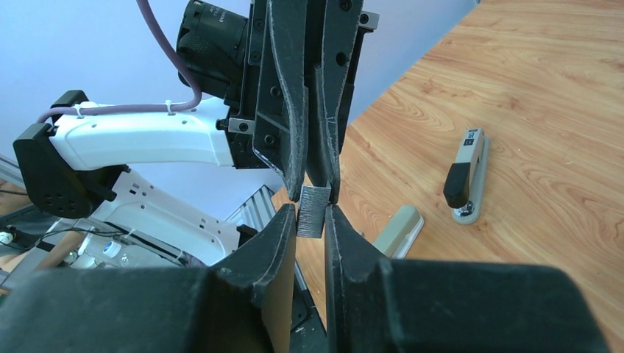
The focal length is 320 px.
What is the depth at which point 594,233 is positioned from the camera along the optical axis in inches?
13.67

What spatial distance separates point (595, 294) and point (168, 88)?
734mm

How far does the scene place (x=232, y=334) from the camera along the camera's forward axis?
0.05m

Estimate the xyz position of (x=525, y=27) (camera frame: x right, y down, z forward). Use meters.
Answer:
(0.409, -0.278, 0.589)

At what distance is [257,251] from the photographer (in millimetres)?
88

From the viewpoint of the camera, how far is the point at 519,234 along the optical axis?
1.295 feet

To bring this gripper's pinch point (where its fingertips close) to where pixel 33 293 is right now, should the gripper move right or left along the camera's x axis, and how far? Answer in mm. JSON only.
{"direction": "left", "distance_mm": 23}

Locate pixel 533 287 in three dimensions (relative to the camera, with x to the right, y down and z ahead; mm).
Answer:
(23, 12, 32)

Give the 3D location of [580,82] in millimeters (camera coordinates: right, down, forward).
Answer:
(398, -135, 458)

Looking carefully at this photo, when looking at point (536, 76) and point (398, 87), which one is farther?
point (398, 87)

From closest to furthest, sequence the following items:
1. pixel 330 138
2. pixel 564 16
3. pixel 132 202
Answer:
pixel 330 138 → pixel 132 202 → pixel 564 16

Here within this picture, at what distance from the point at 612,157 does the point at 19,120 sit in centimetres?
94.1

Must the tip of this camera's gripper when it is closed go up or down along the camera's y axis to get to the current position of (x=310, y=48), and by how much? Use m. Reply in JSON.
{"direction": "up", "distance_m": 0.090}

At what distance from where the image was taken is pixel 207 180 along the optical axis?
0.79 m

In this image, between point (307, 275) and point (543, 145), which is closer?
point (543, 145)

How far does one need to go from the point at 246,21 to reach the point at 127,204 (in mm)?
279

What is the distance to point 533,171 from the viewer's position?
428mm

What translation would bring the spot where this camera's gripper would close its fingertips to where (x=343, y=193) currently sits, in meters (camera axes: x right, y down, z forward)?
(0.075, 0.019, 0.490)

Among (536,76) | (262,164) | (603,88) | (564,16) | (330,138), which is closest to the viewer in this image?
(330,138)

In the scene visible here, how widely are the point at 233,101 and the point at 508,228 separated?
37.4 centimetres

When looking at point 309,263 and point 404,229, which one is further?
point 309,263

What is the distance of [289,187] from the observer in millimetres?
140

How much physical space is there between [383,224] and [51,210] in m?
0.46

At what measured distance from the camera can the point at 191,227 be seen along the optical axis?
1.463ft

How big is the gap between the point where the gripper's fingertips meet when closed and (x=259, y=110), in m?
0.07

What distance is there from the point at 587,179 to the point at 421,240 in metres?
0.22

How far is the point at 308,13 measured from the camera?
7.08 inches
